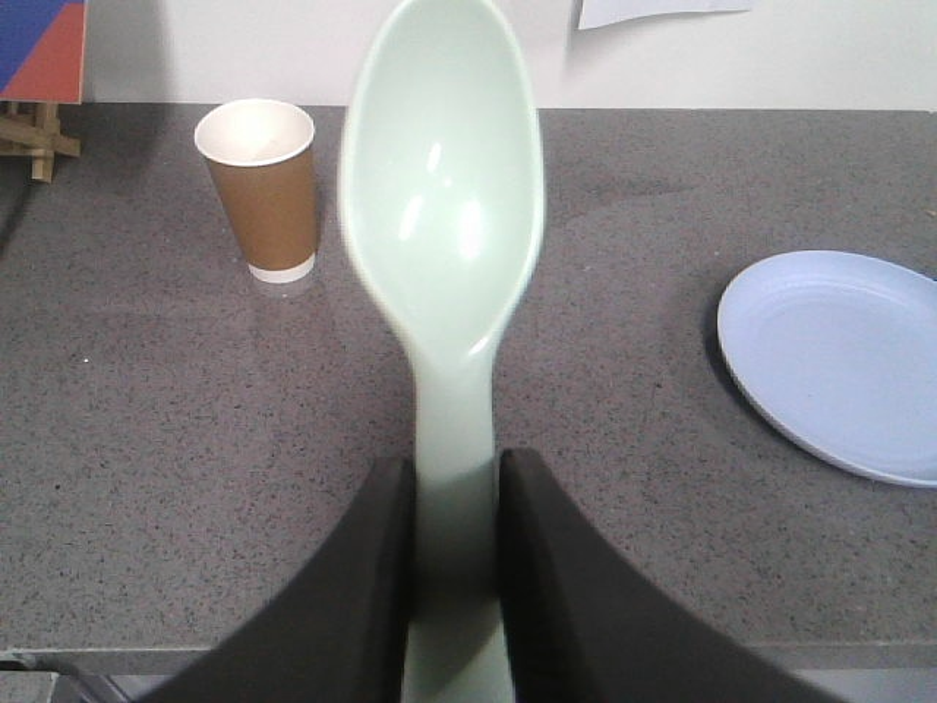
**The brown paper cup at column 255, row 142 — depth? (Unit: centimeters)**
58.7 centimeters

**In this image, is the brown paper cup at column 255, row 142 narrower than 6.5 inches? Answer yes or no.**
yes

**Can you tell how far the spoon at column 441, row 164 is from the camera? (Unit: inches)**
5.9 inches

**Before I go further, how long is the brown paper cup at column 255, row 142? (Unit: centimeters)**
14.4 centimeters

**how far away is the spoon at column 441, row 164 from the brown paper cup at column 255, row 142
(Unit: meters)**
0.479 meters

